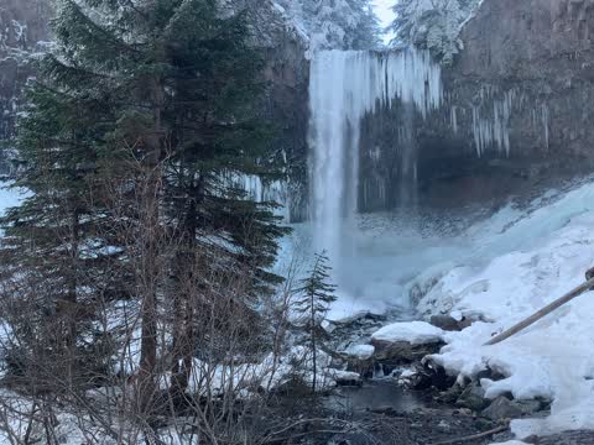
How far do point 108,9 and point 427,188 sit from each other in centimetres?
1993

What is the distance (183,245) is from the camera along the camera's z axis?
10975mm

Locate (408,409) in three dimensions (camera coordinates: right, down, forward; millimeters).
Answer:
(2243, 3755, 13794)

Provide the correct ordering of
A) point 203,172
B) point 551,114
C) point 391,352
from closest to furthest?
point 203,172, point 391,352, point 551,114

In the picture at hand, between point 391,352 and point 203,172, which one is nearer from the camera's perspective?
point 203,172

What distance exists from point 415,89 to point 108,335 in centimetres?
2461

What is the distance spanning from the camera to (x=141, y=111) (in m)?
11.6

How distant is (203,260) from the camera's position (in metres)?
10.6

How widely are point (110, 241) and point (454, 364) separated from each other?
8827mm

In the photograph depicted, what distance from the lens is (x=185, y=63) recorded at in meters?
12.6

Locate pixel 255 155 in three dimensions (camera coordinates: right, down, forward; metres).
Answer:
(-0.76, -1.24, 12.68)

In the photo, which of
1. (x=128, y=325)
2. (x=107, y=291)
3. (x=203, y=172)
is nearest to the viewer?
(x=128, y=325)

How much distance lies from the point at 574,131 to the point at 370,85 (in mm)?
8613

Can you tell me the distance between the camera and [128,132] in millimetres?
11087

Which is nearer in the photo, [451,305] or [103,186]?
[103,186]

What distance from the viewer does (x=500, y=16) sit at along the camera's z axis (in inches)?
1096

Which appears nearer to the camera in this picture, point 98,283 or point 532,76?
point 98,283

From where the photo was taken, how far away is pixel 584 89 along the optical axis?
2598 cm

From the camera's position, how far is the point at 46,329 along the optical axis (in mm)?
7240

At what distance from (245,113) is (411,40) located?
759 inches

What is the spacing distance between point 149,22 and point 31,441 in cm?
755

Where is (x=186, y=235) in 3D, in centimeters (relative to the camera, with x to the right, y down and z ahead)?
(-185, 22, 1148)

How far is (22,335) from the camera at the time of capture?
24.5 feet
